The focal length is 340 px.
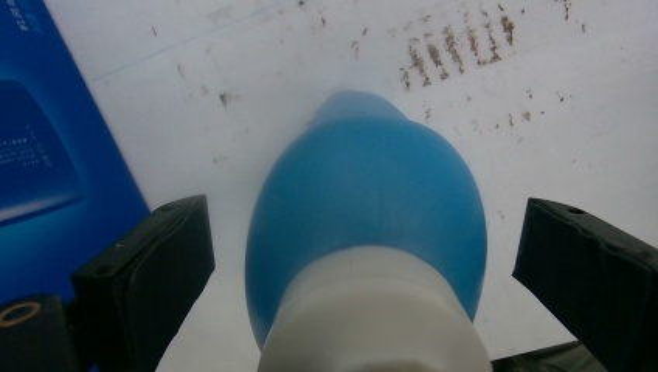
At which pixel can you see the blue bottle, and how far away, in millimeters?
(365, 210), 78 millimeters

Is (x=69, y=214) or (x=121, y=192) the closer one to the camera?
(x=69, y=214)

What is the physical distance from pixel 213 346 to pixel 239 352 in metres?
0.02

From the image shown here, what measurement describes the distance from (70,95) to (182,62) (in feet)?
0.23

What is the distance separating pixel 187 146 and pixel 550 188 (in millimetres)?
249

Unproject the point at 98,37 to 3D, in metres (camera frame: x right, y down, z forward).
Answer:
(-0.146, -0.094, 0.212)

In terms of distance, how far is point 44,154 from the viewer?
0.572 ft

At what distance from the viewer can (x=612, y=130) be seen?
21.5 cm

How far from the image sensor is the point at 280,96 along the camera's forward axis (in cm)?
21.8

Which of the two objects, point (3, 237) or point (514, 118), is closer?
point (3, 237)

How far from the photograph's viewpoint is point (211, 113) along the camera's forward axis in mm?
222

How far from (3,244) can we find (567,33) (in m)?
0.31

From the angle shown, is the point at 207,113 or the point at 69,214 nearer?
the point at 69,214

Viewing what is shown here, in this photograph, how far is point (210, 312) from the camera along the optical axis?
267 millimetres

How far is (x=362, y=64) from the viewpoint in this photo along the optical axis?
0.21m

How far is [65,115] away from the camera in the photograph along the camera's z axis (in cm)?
19.5

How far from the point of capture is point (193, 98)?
0.22 meters

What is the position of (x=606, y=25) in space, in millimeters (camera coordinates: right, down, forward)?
(164, -95, 198)
